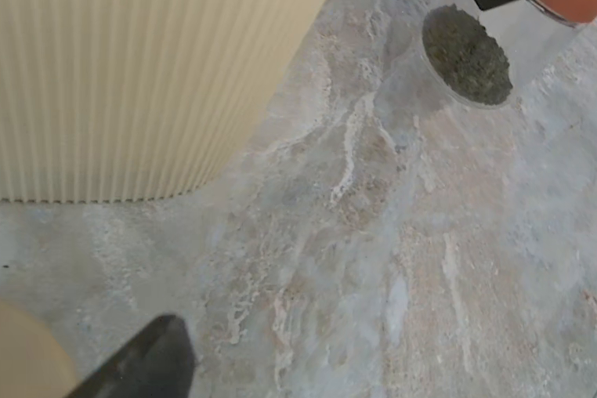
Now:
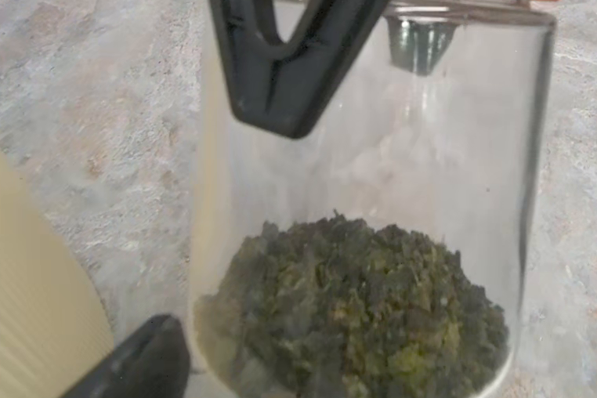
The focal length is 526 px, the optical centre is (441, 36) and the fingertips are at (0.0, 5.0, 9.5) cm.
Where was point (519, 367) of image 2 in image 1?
[519, 284]
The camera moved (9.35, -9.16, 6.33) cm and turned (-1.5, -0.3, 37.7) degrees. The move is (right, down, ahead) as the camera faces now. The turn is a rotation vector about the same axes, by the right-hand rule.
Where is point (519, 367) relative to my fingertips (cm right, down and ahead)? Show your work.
In image 1: (519, 284)
Lens distortion: small
Without the rotation = (519, 284) rotated by (1.5, 0.3, -37.7) degrees = (651, 170)
Parallax in y = 170 - 367 = -197 px
Pixels from centre = 170 - 36 = 134 px
Depth = (focal length · move down - pixels from centre · move ahead) / parallax = (526 · (-9.16) - 134 · 6.33) / (-197) = (-4818.16 - 848.22) / (-197) = -5666.38 / (-197) = 28.8 cm
Right of the camera ≈ 4.3 cm
Down from the camera ≈ 16.9 cm
From the fingertips = (right, down, depth) - fingertips = (4.3, 16.9, 28.8) - (0.0, 5.0, 9.5) = (4.3, 11.9, 19.3) cm
Is that point where the fingertips would close? no
